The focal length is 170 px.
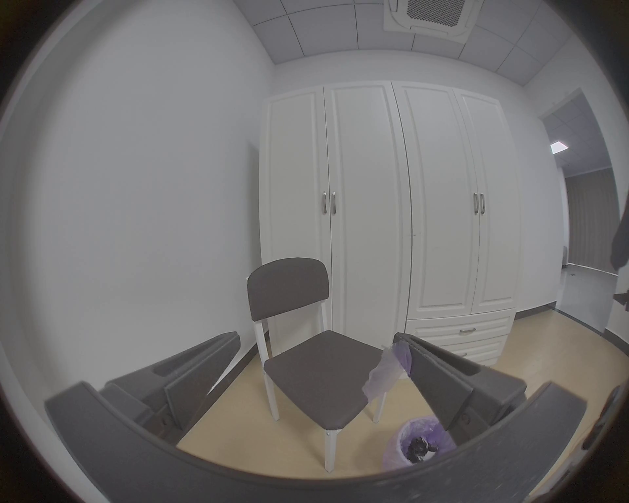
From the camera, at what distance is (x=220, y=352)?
0.072 metres

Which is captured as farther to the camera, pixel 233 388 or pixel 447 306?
pixel 233 388

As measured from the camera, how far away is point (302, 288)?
68.8 centimetres

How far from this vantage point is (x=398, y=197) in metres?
0.745

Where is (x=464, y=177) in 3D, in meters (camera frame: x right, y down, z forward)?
(0.768, -0.385, 0.649)

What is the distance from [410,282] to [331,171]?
26.94 inches

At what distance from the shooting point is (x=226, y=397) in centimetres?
72.3

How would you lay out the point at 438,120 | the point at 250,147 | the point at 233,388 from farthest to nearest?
1. the point at 250,147
2. the point at 233,388
3. the point at 438,120

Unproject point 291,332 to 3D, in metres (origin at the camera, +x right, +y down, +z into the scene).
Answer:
(-0.139, 0.477, 0.949)

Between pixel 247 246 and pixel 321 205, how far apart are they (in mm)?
634

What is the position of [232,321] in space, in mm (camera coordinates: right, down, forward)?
(-516, 427, 949)

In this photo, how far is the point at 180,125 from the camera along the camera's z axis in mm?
547

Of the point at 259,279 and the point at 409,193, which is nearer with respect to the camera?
the point at 259,279

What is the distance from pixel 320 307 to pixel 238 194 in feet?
2.893

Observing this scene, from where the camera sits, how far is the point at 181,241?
2.111ft

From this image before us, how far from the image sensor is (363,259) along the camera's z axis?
81.7 centimetres

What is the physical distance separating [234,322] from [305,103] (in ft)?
4.560

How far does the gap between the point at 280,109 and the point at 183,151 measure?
1.965 feet

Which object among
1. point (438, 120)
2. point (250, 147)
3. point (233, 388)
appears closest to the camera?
point (438, 120)

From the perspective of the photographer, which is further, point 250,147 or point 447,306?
point 250,147

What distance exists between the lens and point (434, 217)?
2.347 feet

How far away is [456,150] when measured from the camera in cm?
63.8

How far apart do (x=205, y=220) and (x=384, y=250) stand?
3.014 feet
